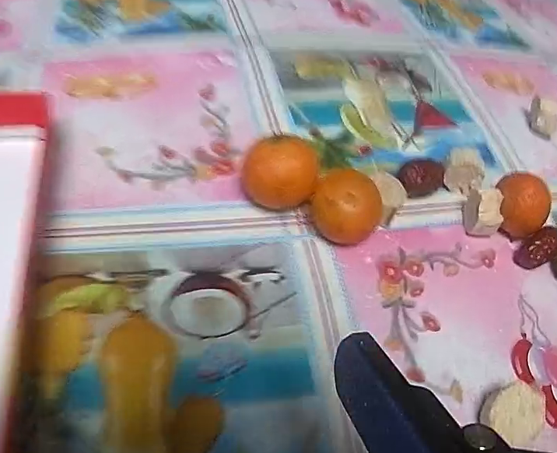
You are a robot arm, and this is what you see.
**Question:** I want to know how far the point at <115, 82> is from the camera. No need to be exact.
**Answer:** roughly 255 millimeters

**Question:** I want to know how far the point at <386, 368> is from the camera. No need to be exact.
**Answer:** roughly 101 millimeters

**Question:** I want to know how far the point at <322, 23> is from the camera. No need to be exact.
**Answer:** roughly 326 millimeters

